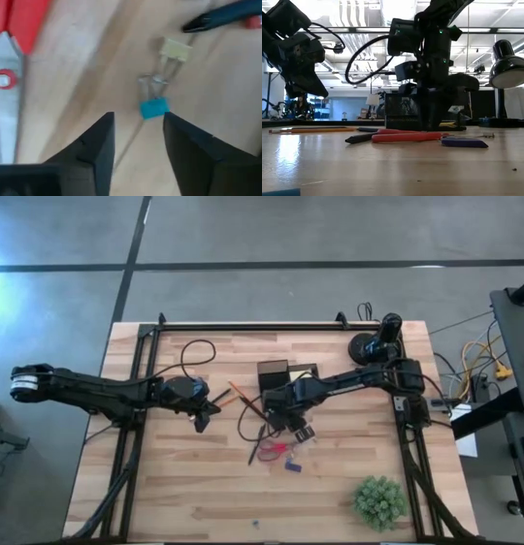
[request] image from the wrist: is it up or down to get on the red-handled scissors at pixel (6, 50)
[reply] up
[request] how far do the fingers have to go forward to get to the small blue binder clip at pixel (153, 108)
Use mm.
[reply] 9 millimeters
[request] Horizontal and vertical move so the jaws point at the beige clip at pixel (175, 49) (mm)?
[reply] right: 18 millimeters and up: 36 millimeters
[request] My fingers vs the red-handled scissors at pixel (6, 50): how far apart, left to right (mm)?
[reply] left: 71 millimeters
[request] how far ahead along the gripper direction is the beige clip at pixel (175, 49)
Use mm.
[reply] 18 millimeters
[request] How much left-right adjustment before the fingers are lined up with the small blue binder clip at pixel (153, 108) (mm)?
[reply] right: 6 millimeters
[request] How much more forward travel do the fingers need to be level with the red-handled scissors at pixel (6, 50) (mm)?
[reply] 7 millimeters
